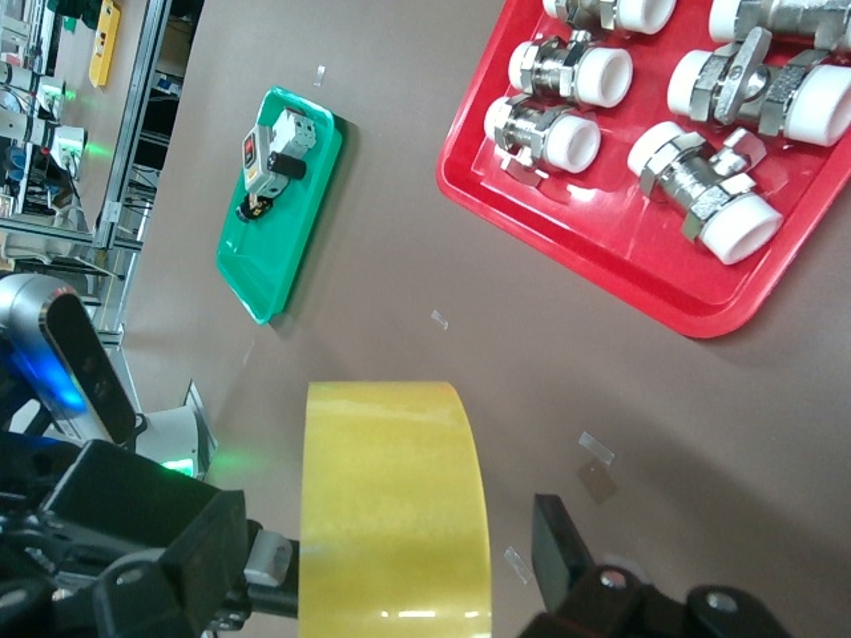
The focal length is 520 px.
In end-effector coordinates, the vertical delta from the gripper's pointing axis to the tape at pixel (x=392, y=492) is 1 centimeter up.
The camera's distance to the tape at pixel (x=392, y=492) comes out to 15 centimeters.
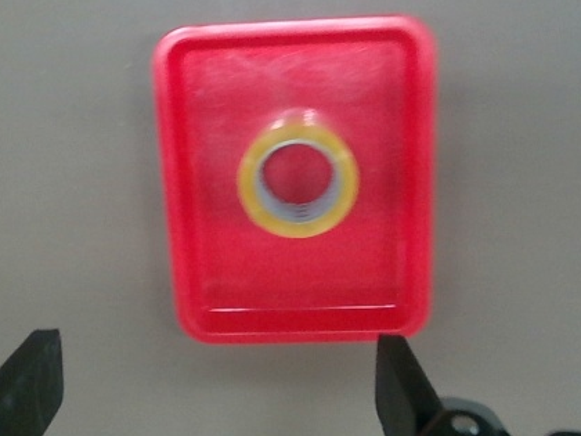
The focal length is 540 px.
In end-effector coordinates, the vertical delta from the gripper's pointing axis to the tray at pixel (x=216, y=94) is 7 centimeters up.
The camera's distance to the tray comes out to 54 centimeters.
